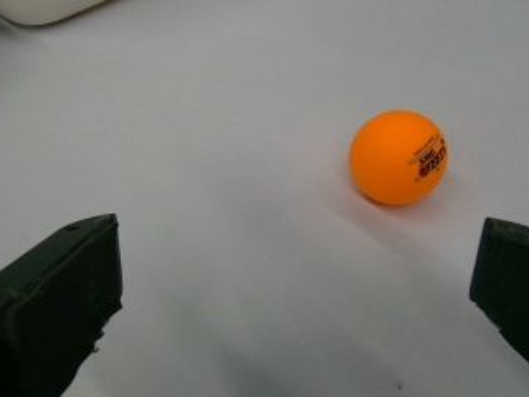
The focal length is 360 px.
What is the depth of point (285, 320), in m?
0.13
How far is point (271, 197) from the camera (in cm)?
16.7
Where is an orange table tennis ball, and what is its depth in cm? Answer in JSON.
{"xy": [399, 146], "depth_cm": 13.8}
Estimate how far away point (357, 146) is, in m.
0.15
